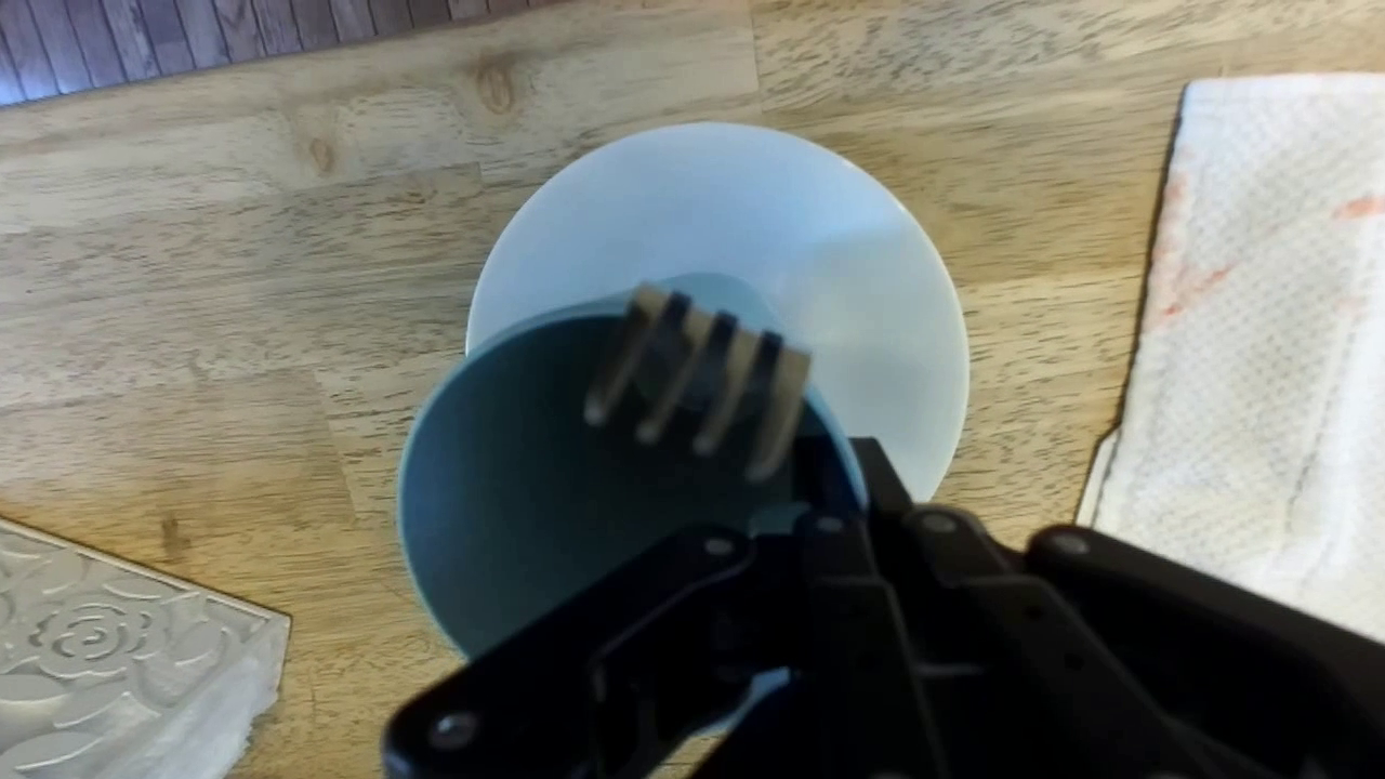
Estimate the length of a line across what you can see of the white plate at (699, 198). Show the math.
Real size: about 15.7 cm
Edges: (523, 207), (967, 355)
Size in the image = sqrt((967 - 523)^2 + (355 - 207)^2) = 468 px
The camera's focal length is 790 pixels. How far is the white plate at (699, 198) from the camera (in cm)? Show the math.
Depth = focal length * real size / size in the image = 790 * 15.7 / 468 = 26.5 cm
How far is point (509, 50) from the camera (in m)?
0.264
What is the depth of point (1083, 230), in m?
0.261
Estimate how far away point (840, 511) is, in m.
0.133
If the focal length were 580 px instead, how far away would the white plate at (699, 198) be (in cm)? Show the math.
Depth = focal length * real size / size in the image = 580 * 15.7 / 468 = 19.5 cm
